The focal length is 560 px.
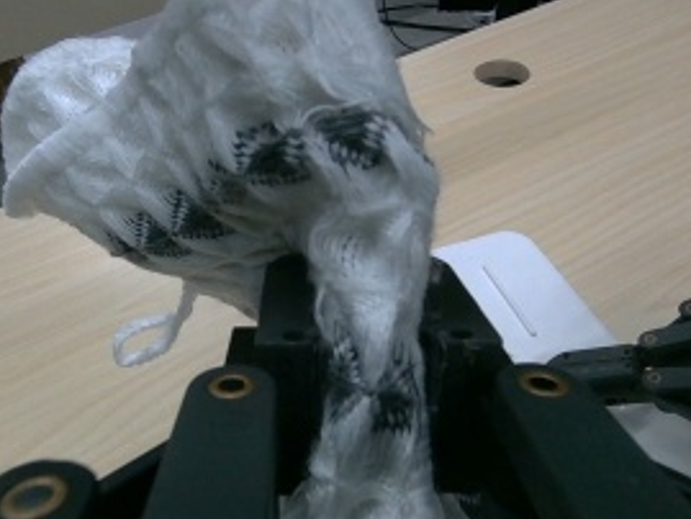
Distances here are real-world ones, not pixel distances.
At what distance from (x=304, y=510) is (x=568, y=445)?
0.119 ft

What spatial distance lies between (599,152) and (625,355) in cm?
23.1

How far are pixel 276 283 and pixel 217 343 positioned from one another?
25.9 cm

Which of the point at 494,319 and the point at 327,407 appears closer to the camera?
the point at 327,407

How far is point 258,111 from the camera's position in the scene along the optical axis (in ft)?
0.27

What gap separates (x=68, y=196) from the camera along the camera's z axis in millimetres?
97

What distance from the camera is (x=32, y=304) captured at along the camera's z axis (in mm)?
369

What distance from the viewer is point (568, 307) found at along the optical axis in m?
0.32

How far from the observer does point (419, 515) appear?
2.94 inches

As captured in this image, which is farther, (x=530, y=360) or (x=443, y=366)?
(x=530, y=360)

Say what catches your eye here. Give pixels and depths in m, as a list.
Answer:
- white knit cloth (281, 155): 0.083 m

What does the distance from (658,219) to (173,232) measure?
37.4 cm

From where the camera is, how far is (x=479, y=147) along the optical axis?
45.2 cm

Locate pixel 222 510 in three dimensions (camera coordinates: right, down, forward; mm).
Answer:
(-11, 23, 51)

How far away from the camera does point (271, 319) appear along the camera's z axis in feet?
0.27

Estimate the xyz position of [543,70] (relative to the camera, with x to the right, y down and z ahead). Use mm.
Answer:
(182, -174, 525)

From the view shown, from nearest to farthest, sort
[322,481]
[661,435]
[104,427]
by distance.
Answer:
[322,481] → [661,435] → [104,427]

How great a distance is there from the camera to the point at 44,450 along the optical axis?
29.4cm
